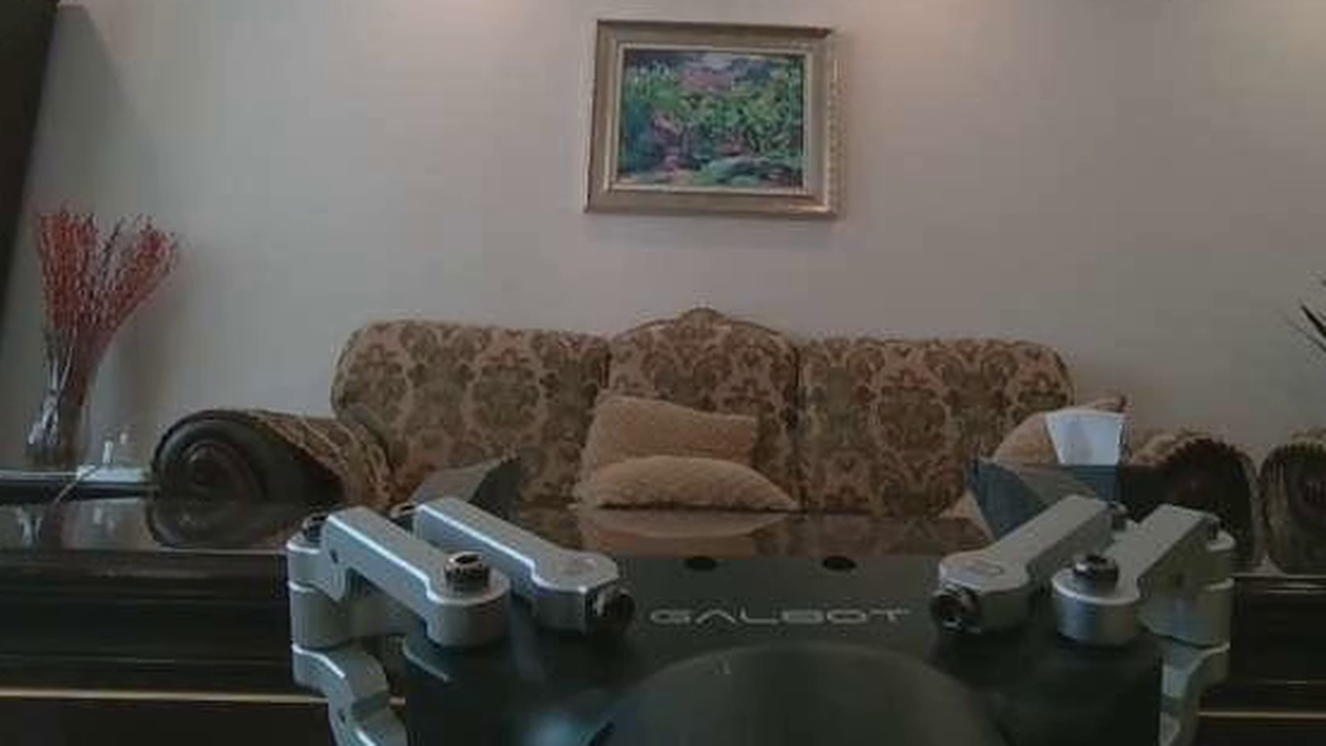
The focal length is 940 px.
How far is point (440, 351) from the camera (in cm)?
261.2
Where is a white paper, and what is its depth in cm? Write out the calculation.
Location: (1087, 437)
Opposite edges: (1051, 437), (1120, 437)
Size in the image = 1120 - 1051 = 69 px
Real size ≈ 8.2 cm
Depth = focal length × real size / size in the image = 940 × 8.2 / 69 = 111.7 cm
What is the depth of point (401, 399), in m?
2.554
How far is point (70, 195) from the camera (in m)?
2.993
